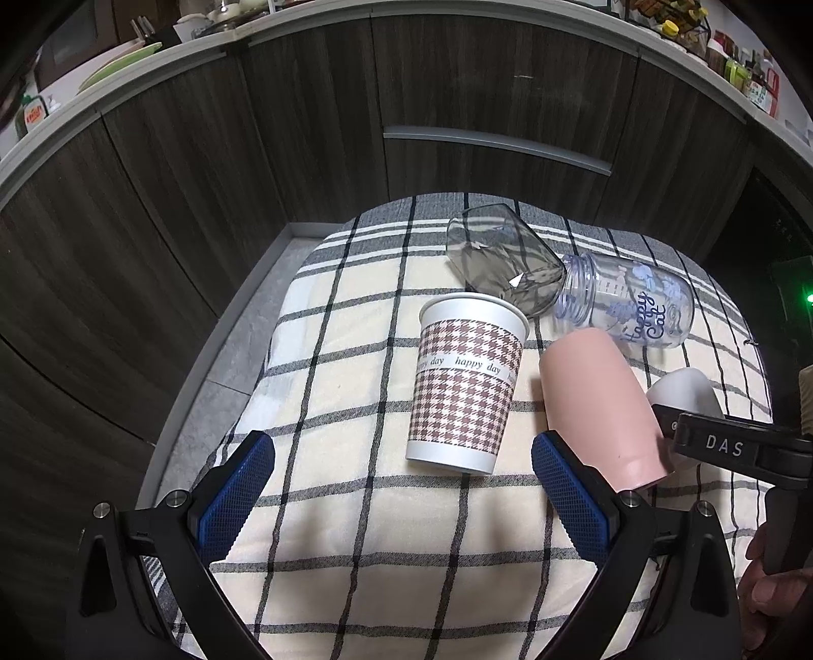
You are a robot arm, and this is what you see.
Prompt: Once the picture is given a quarter turn to the right, is the pink cup near (597, 404) positioned lower or higher than the dotted paper cup near (472, 335)?
Response: Lower.

Prompt: Suppose a robot labels objects in order along a horizontal pass, and the dotted paper cup near (472, 335) gets a later label than the pink cup near (597, 404). Did it start at the right or left?
Response: Right.

